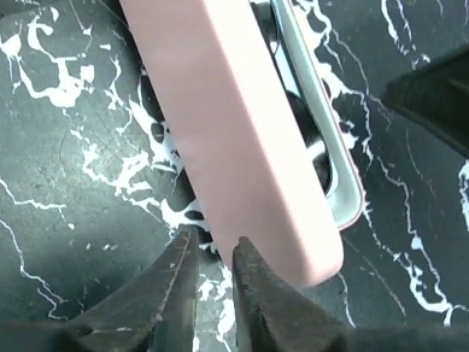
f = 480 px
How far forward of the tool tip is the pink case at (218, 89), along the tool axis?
4.4 cm

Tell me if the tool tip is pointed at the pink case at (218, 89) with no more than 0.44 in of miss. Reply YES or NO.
NO

